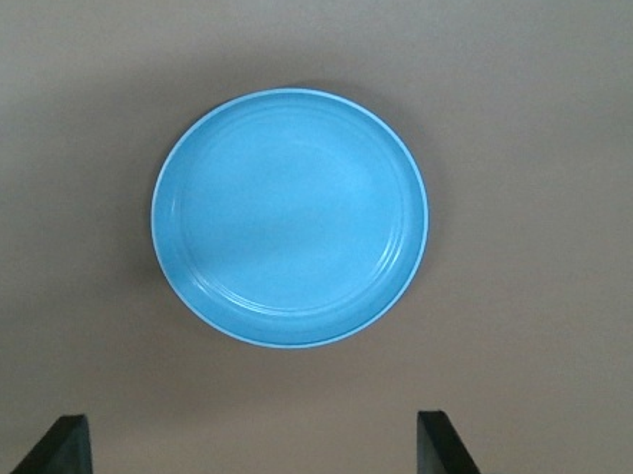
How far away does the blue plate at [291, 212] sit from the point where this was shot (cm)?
Approximately 41.2cm.
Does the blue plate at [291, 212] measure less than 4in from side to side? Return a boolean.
False
